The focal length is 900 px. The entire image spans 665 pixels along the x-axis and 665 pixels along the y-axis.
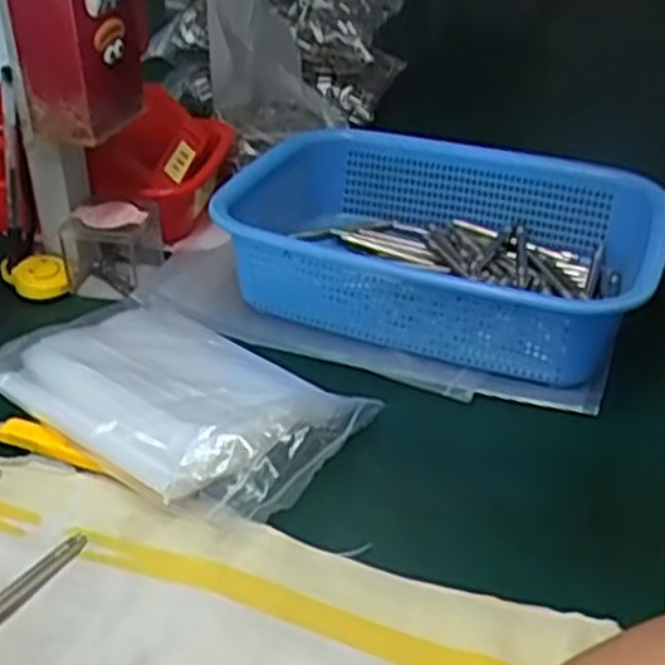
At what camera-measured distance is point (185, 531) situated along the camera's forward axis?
0.456 meters

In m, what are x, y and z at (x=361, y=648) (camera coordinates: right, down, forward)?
(0.013, 0.141, 0.407)

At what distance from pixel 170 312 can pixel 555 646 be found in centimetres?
33.3

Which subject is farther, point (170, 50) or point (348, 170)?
point (170, 50)

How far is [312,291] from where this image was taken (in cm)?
59.3

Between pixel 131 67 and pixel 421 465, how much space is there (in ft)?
1.157

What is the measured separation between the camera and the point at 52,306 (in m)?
0.659

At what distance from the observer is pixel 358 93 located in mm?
963

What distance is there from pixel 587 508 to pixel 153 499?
22.6 cm

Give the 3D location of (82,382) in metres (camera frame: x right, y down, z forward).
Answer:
(-0.144, 0.029, 0.517)

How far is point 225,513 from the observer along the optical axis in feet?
1.526

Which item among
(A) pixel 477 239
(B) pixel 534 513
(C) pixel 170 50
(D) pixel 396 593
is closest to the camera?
(D) pixel 396 593

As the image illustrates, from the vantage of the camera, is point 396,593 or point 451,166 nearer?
point 396,593

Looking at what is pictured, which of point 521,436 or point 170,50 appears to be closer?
point 521,436

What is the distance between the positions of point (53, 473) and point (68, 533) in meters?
0.051

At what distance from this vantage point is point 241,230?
1.902ft

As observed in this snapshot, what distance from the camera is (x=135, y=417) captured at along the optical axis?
487mm

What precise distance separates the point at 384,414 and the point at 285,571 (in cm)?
12.1

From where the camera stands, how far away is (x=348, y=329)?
60.0 cm

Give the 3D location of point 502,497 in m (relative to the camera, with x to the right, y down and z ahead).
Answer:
(0.091, 0.088, 0.489)

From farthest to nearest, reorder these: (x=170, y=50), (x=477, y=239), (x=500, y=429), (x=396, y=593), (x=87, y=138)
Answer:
(x=170, y=50) → (x=477, y=239) → (x=87, y=138) → (x=500, y=429) → (x=396, y=593)

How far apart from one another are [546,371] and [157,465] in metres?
0.241

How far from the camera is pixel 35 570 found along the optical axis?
1.460 ft
